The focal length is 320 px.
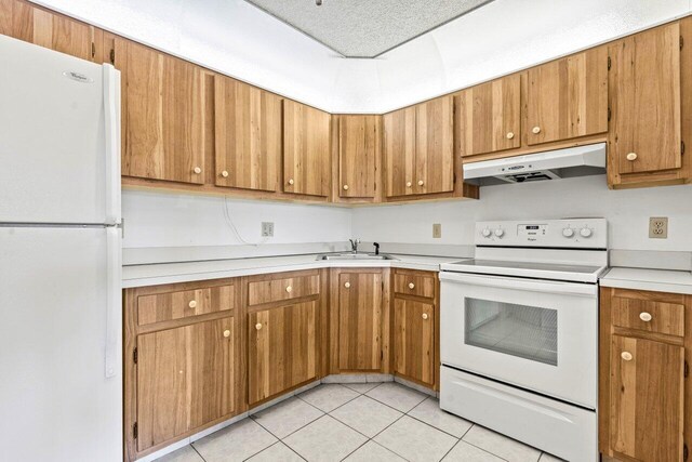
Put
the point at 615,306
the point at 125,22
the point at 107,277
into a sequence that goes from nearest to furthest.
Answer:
the point at 107,277 < the point at 615,306 < the point at 125,22

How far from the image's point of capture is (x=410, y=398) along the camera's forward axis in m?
2.27

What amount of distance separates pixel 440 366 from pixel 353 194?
4.84ft

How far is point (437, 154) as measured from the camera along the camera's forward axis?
2424 millimetres

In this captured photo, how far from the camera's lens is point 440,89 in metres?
2.64

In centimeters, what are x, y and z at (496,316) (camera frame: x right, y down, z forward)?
(89, 50, 190)

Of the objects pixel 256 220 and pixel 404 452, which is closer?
pixel 404 452

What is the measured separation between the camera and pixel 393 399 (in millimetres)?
2254

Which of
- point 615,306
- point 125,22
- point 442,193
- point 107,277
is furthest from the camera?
point 442,193

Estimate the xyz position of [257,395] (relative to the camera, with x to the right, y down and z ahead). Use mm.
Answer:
(-548, 1022, 2004)

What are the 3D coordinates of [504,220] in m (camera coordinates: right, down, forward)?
(1.17, -0.08, 2.38)

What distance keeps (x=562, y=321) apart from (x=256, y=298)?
170 cm

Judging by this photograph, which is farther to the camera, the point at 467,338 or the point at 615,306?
the point at 467,338

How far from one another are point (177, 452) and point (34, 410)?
84 centimetres

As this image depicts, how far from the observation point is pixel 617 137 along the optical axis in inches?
67.9

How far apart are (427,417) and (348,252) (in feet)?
5.18

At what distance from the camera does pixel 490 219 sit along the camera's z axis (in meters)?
2.46

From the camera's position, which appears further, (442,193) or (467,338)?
(442,193)

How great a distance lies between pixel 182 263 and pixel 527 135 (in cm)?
236

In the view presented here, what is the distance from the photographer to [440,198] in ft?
8.02

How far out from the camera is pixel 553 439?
1676 mm

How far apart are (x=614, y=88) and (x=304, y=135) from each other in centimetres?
195

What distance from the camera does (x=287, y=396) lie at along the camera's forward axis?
226 centimetres
